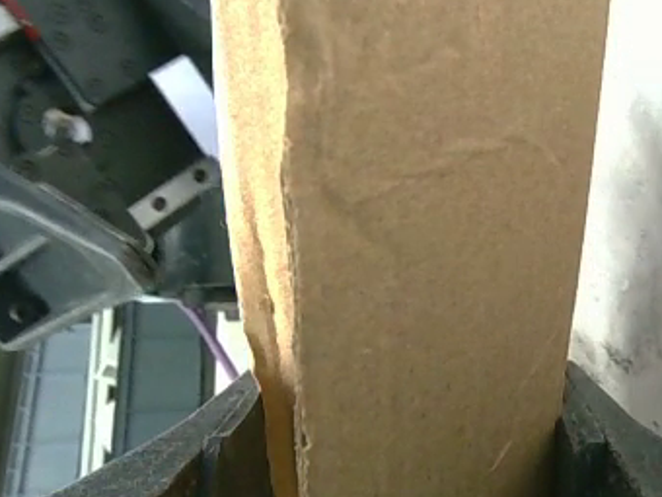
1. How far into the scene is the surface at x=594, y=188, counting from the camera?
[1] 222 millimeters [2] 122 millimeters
1
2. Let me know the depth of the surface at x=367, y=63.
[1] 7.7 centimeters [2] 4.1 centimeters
1
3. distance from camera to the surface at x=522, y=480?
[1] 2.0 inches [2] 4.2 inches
2
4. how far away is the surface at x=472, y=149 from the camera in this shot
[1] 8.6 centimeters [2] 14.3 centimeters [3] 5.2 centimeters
1
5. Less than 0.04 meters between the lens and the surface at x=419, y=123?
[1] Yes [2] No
2
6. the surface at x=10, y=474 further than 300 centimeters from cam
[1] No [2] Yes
1
